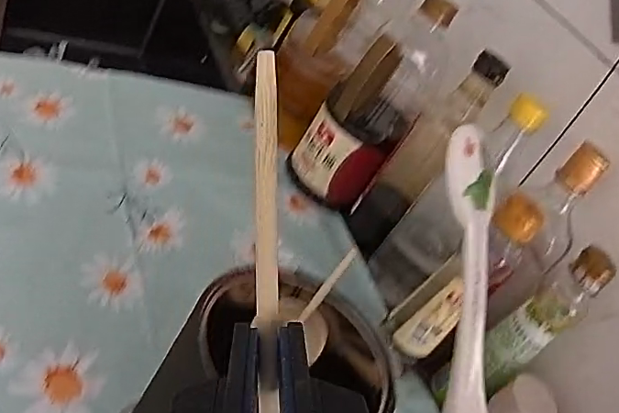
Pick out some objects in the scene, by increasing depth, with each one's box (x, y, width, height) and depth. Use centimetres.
- glass bottle: [484, 245, 131, 151], 39.6 cm
- glass bottle: [525, 141, 85, 133], 41.5 cm
- glass bottle: [388, 192, 154, 187], 45.3 cm
- glass bottle: [369, 93, 179, 214], 52.3 cm
- glass bottle: [347, 50, 161, 206], 54.0 cm
- glass bottle: [287, 34, 125, 178], 57.4 cm

